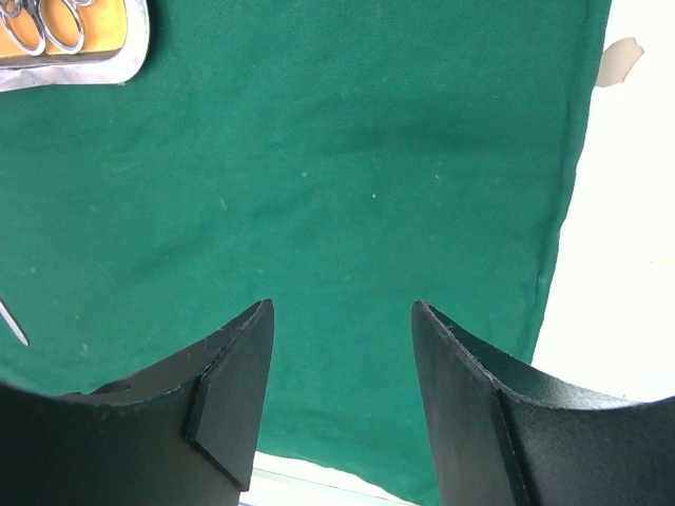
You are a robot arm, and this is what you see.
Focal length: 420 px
The surface at 284,446 is how far from the camera in m? Round it. It's 0.36 metres away.
between the surface at 95,207 and the surface at 420,62 which is further from camera The surface at 95,207 is farther.
how much deeper in the frame is the surface at 264,464 than the surface at 102,164
Use m. Round it. About 0.16 metres.
